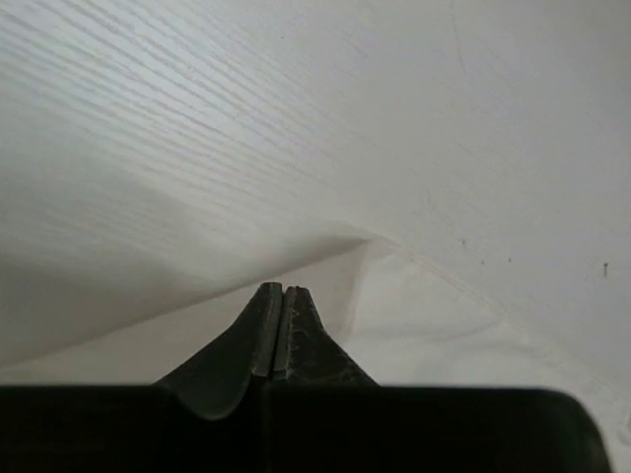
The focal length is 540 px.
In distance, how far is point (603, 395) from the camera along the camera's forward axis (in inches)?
13.96

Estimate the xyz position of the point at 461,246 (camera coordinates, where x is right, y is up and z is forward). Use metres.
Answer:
(0.072, -0.005, 0.266)

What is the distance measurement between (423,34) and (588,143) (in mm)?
129

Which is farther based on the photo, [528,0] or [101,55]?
[528,0]

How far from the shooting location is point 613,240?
32.7 cm

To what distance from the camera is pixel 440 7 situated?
0.233 m

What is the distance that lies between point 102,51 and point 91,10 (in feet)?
0.042

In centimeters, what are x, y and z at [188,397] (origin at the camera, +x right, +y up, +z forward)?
(-1.7, -2.2, 7.3)

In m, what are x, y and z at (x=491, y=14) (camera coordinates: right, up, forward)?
(0.081, 0.103, 0.247)

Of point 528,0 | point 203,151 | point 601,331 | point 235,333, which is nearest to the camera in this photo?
point 235,333

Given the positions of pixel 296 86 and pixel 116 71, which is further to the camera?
pixel 296 86

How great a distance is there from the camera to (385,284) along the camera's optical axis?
247 mm

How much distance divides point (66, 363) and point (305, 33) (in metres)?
0.150

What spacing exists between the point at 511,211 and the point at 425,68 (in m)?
0.092

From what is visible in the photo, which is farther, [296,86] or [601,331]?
[601,331]

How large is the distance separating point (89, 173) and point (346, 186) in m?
0.102

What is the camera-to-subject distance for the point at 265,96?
0.203 meters

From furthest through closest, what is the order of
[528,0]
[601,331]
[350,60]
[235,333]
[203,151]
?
1. [601,331]
2. [528,0]
3. [350,60]
4. [203,151]
5. [235,333]

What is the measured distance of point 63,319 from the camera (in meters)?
0.182

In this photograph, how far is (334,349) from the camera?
96mm

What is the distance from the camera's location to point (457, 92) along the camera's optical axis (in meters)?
0.247

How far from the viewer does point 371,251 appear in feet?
0.789
